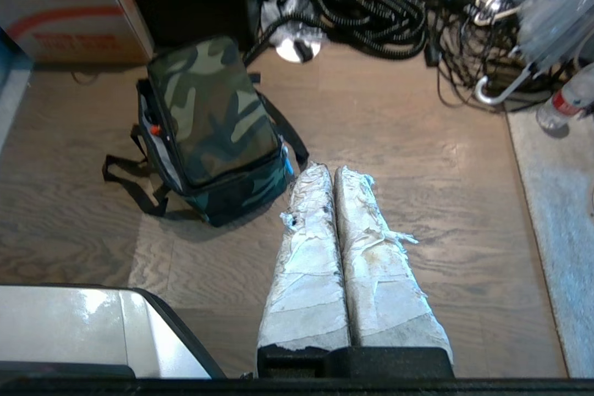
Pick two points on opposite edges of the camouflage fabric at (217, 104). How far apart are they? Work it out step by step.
True size ≈ 16.2 cm
Opposite edges: (173, 124), (254, 88)
Size in pixels = sqrt((254 - 173)^2 + (124 - 88)^2) = 89 px
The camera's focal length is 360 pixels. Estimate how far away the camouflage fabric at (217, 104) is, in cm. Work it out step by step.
Depth = focal length * true size / size in pixels = 360 * 16.2 / 89 = 65.5 cm
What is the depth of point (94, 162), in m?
0.80
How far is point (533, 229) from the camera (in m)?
0.75
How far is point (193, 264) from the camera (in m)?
0.72
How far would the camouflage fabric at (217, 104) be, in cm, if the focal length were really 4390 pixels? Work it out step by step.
Depth = focal length * true size / size in pixels = 4390 * 16.2 / 89 = 799.1 cm
